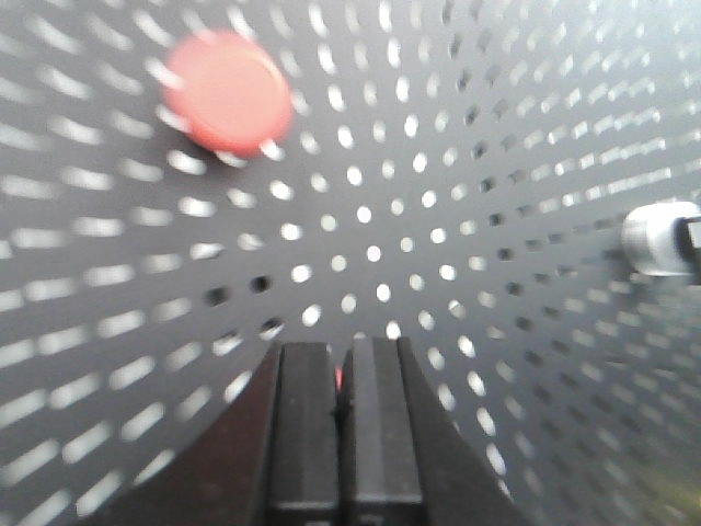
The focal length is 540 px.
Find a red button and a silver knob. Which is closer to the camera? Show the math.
Red button: pixel (228, 90), depth ≈ 17.0 cm
Silver knob: pixel (656, 237), depth ≈ 26.0 cm
Compare the depths: 17.0 < 26.0
Answer: red button
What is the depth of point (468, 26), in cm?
24.2
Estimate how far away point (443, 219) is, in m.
0.226
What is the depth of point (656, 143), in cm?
28.8
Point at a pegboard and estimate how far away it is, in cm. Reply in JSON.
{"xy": [438, 219], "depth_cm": 22.5}
